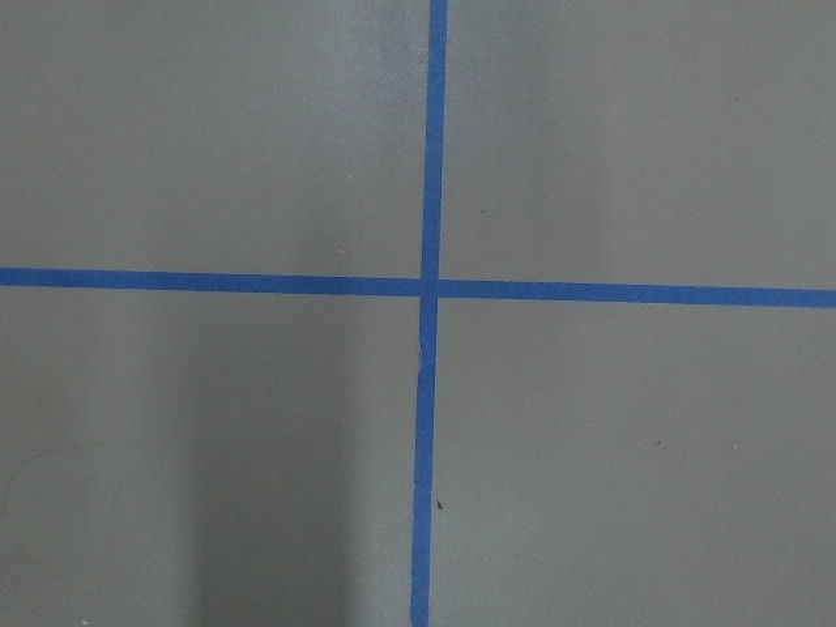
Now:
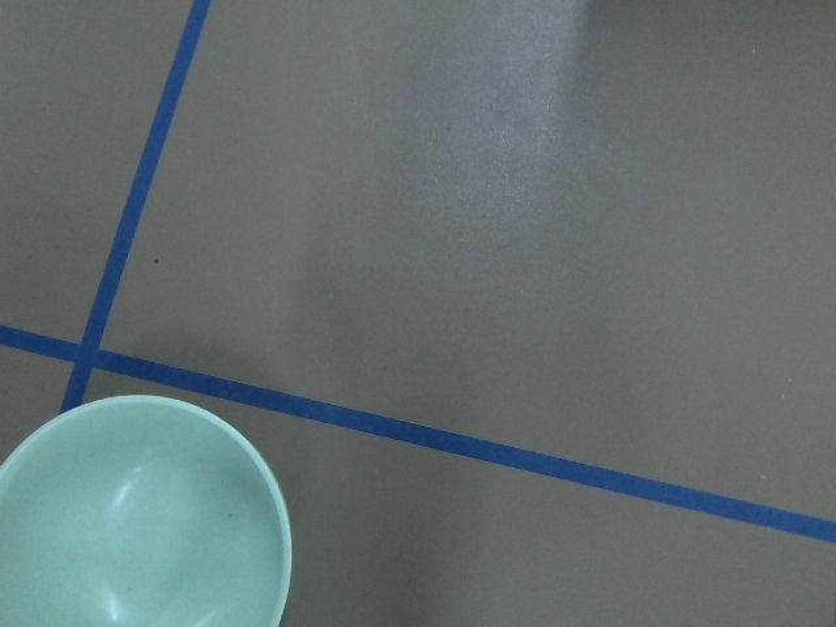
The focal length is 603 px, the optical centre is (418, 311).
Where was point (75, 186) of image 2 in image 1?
out of view
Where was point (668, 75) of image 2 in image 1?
out of view
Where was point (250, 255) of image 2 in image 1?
out of view
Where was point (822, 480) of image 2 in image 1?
[402, 245]
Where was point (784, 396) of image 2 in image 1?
[360, 177]
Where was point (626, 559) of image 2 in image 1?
[236, 348]
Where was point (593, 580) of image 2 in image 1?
[210, 372]
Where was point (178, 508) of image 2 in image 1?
out of view
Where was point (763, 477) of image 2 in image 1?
[349, 253]
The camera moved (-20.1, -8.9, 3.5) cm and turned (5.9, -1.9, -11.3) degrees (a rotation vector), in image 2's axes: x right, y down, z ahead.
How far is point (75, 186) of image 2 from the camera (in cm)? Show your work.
In image 1: out of view, so can't triangulate
Estimated depth ≈ 33.2 cm
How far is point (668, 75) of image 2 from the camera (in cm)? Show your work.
In image 1: out of view, so can't triangulate
Estimated depth ≈ 34.0 cm
